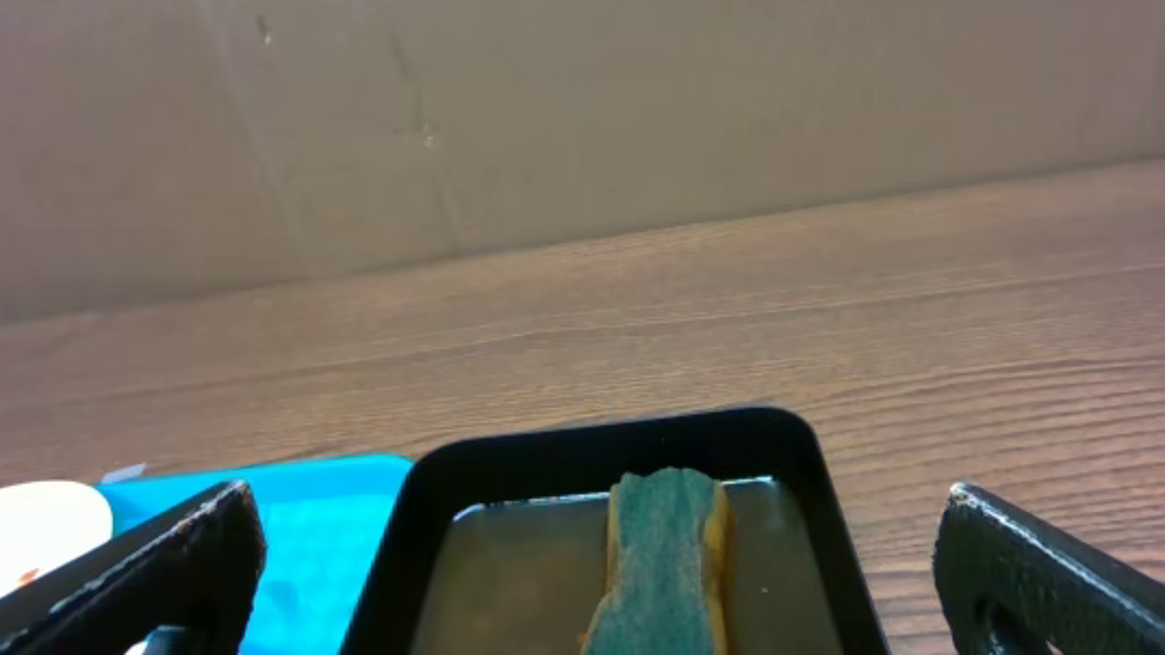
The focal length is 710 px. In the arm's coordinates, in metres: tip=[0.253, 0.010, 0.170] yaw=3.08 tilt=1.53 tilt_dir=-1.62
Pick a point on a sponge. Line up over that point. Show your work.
Sponge: pixel (664, 534)
Going straight down, the gripper lands: below the image
Gap right in the image: about 0.001 m
Gap up in the image: about 0.136 m
Image right, in the arm's axes = (cos(yaw), sin(yaw)) = (cos(3.08), sin(3.08)) = (-0.998, 0.062)
Image up, in the arm's axes = (-sin(yaw), cos(yaw)) = (-0.062, -0.998)
Move = gap right * image right + gap up * image up = 0.001 * (-0.998, 0.062) + 0.136 * (-0.062, -0.998) = (-0.009, -0.136) m
Target = tip + move = (0.253, 0.010) + (-0.009, -0.136) = (0.244, -0.126) m
Distance to move = sqrt((-0.009)^2 + (-0.136)^2) = 0.136 m
Lined up already (within 0.02 m)? 0.136 >= 0.02, so no
